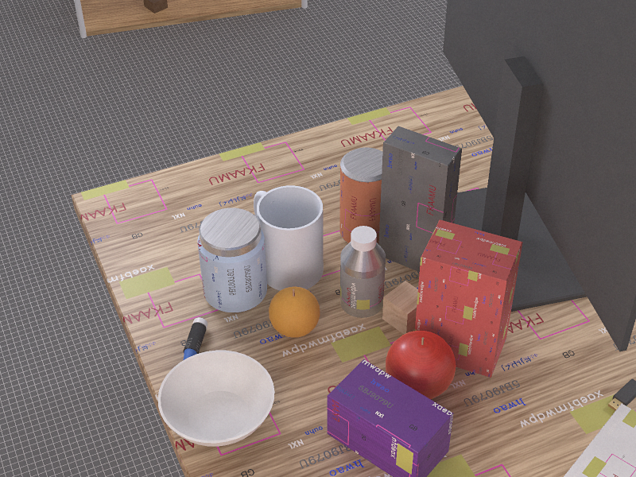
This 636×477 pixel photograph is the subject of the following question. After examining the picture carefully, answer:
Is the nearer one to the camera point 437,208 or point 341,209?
point 437,208

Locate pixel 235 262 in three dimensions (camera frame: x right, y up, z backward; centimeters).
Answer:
(-9.7, -2.8, -126.1)

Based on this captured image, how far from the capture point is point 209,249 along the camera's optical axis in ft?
4.134

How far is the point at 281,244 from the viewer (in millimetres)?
1296

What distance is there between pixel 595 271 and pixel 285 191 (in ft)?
1.308

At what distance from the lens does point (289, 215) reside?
1.366m

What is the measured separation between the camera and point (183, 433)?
46.13 inches

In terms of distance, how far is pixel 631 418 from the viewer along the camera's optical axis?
44.05 inches

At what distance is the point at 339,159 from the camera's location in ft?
5.053

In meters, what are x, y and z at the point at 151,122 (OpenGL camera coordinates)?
(-0.404, 0.281, -2.610)

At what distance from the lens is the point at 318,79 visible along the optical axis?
2.735m

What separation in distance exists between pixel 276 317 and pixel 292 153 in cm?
35.7

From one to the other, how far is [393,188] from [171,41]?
5.559 ft

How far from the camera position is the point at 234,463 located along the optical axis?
46.02 inches

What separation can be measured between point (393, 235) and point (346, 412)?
295mm

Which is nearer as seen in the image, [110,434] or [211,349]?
[211,349]

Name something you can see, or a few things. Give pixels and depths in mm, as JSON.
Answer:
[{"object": "box", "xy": [416, 193], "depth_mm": 1291}, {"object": "plug", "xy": [624, 395], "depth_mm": 1218}]

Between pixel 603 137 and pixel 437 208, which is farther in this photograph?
pixel 437 208
